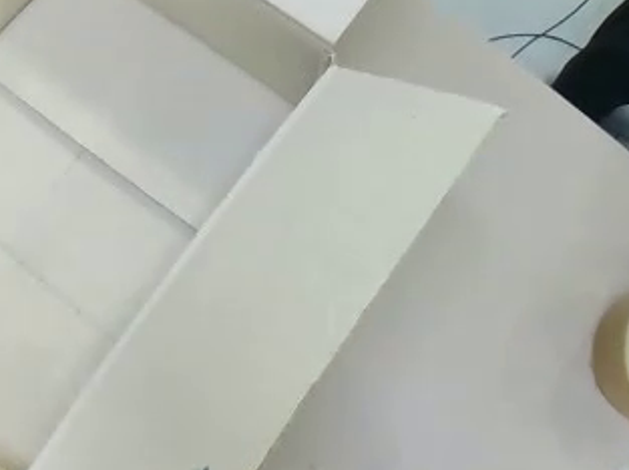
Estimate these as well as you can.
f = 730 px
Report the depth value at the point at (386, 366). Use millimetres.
510 mm

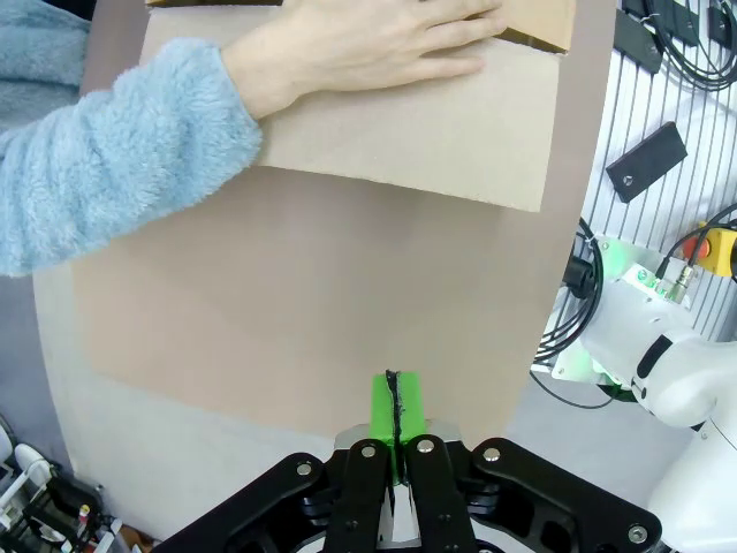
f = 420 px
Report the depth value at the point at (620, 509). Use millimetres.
70 mm

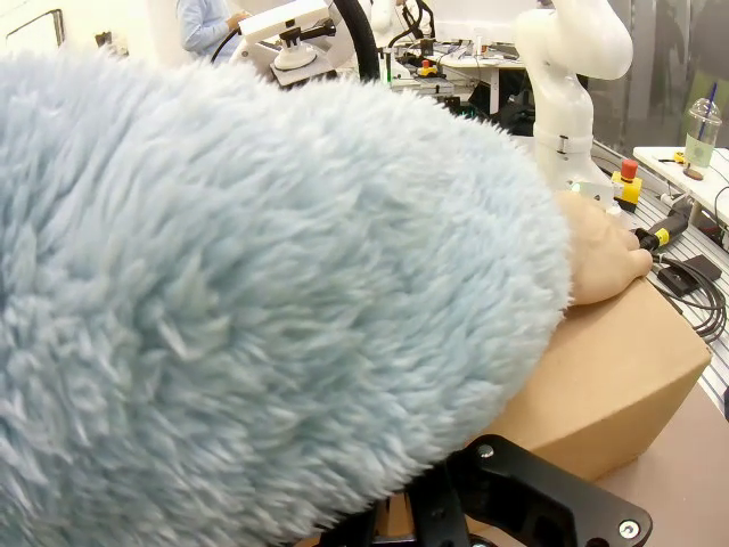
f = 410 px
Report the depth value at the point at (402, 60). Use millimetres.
2310 mm

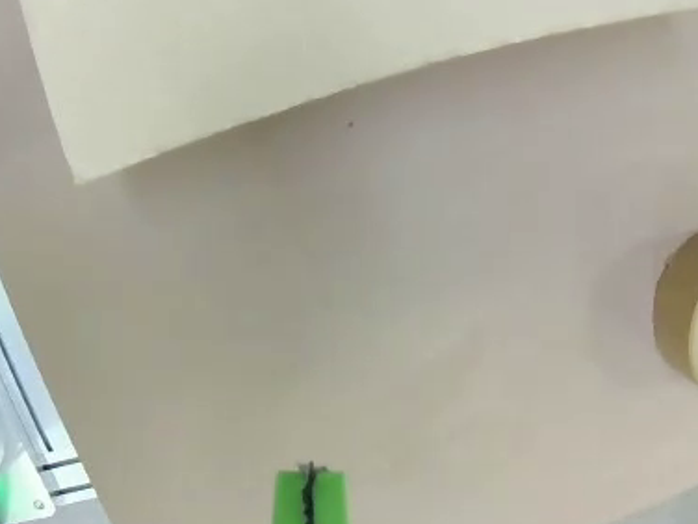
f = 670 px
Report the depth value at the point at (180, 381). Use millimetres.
400 mm

